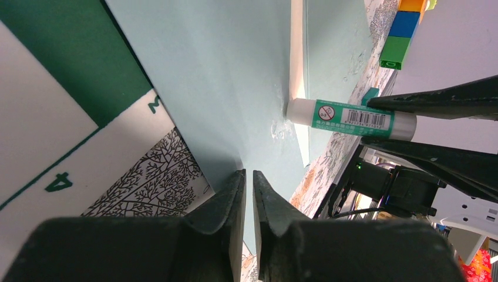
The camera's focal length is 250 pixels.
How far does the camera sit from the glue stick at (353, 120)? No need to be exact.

16 cm from the camera.

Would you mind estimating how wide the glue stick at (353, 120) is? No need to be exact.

Roughly 2 cm.

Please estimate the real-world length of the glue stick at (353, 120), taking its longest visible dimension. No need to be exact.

About 8 cm.

